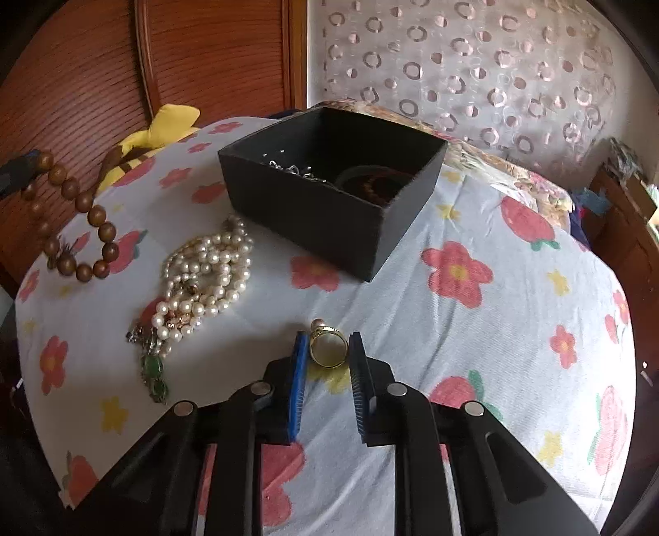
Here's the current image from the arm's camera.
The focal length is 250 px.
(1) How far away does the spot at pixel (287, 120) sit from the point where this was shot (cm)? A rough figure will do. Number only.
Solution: 19
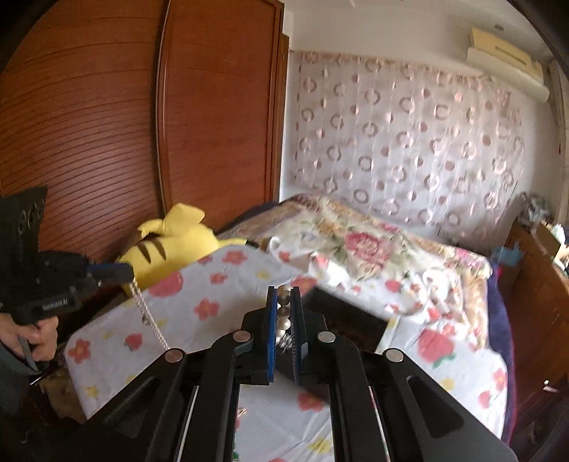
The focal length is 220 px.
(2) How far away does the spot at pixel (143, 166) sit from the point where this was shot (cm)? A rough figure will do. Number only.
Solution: 70
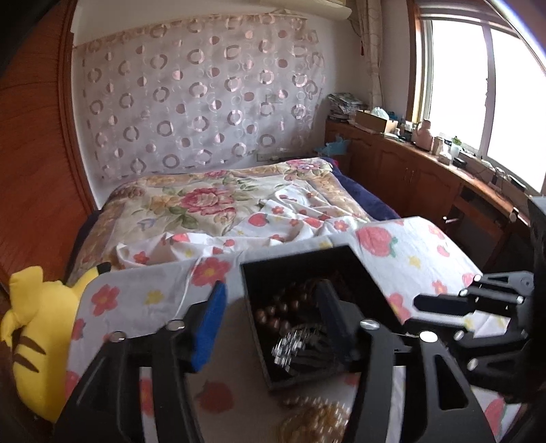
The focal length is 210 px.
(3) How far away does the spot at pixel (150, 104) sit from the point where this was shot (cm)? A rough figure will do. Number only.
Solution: 133
